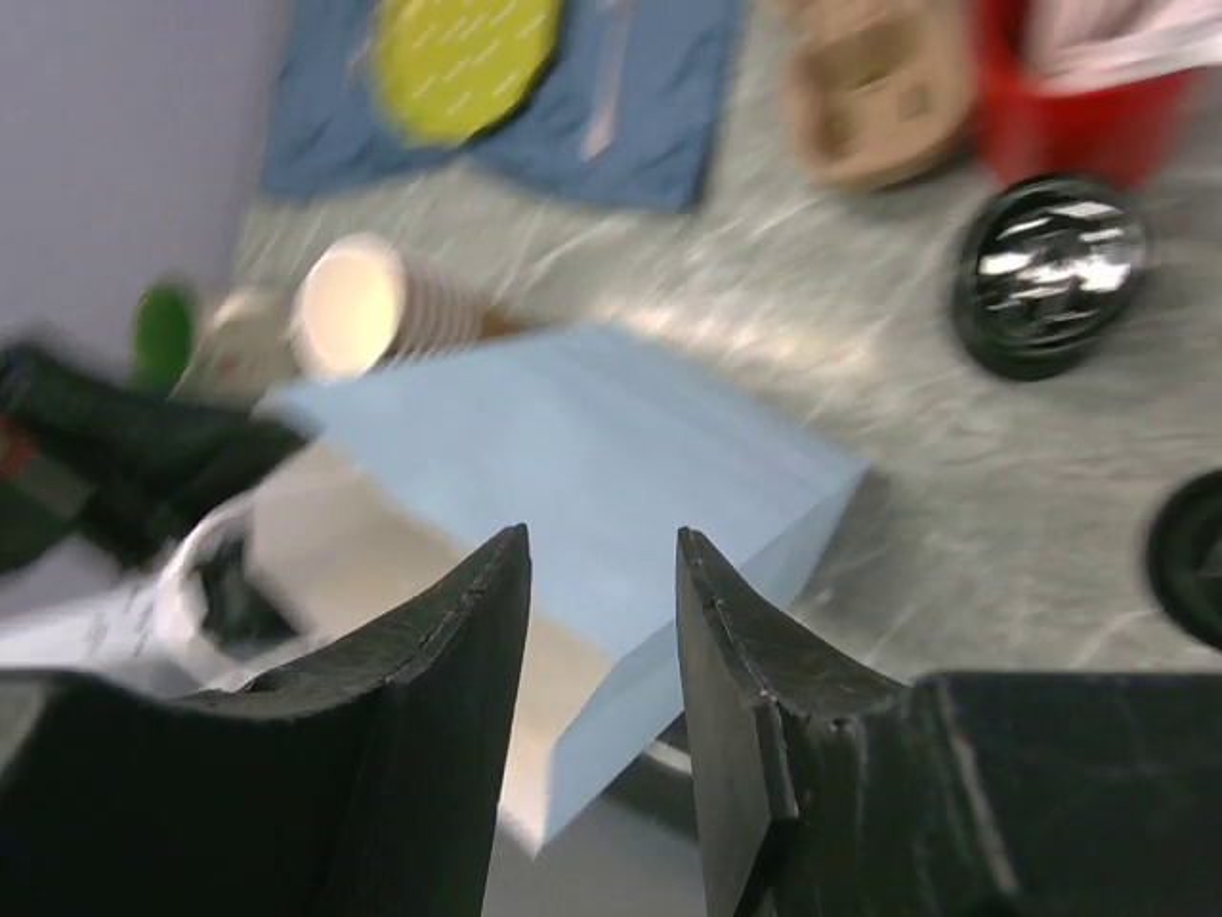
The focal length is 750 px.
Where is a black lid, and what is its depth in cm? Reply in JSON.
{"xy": [1054, 256], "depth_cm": 36.9}
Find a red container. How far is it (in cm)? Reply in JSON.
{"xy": [1117, 132], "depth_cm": 36.0}
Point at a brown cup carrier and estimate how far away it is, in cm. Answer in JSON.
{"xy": [875, 100], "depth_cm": 47.9}
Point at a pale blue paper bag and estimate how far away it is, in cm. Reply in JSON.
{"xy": [583, 434], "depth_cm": 39.1}
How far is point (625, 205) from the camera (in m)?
0.580
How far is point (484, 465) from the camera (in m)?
0.343
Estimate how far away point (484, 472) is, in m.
0.336
